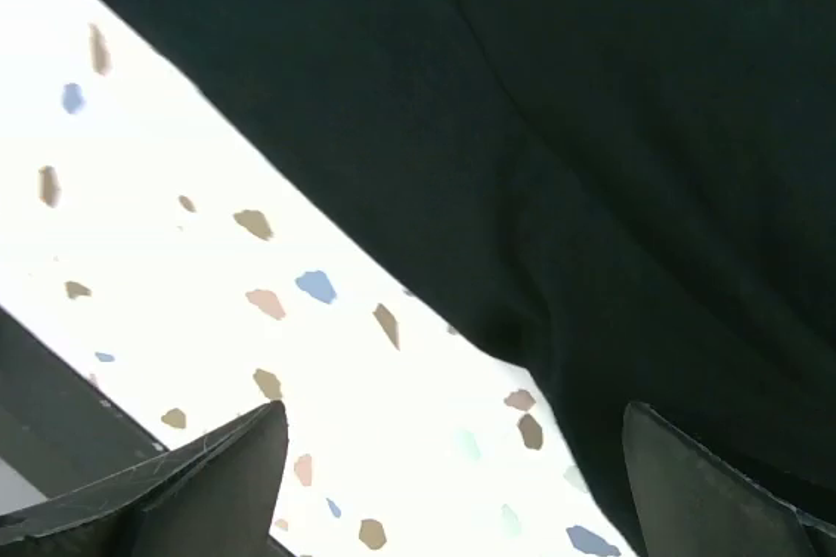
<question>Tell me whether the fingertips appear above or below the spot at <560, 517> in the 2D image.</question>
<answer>Above.</answer>
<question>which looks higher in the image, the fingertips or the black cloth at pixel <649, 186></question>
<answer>The black cloth at pixel <649, 186>.</answer>
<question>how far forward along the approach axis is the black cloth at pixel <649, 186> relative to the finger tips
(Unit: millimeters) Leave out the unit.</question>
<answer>44</answer>
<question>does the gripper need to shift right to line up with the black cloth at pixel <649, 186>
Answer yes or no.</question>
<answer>Yes.</answer>
